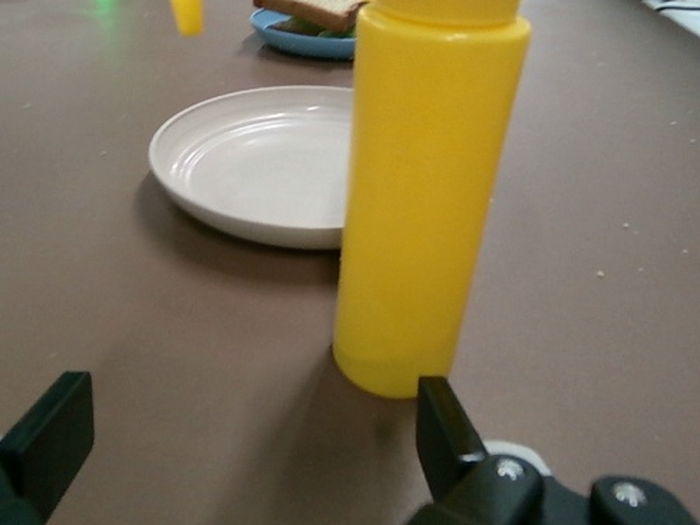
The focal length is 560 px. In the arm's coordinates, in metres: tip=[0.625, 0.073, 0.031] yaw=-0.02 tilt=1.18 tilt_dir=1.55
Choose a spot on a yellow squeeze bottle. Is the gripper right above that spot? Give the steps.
Yellow squeeze bottle: at (441, 32)
Where the gripper would land: (262, 463)
Gap right in the image ≈ 0.046 m
Gap up in the image ≈ 0.027 m
Image right, in the arm's axes = (cos(yaw), sin(yaw)) = (cos(-0.02), sin(-0.02)) = (1.000, -0.020)
Image up, in the arm's axes = (-sin(yaw), cos(yaw)) = (0.020, 1.000)
Move = gap right × image right + gap up × image up = 0.046 × (1.000, -0.020) + 0.027 × (0.020, 1.000) = (0.047, 0.026) m
New position = tip + move = (0.625, 0.073) + (0.047, 0.026) = (0.672, 0.099) m
Distance to move = √(0.047² + 0.026²) = 0.054 m
Lined up (within 0.02 m)? 0.054 ≥ 0.02, so no
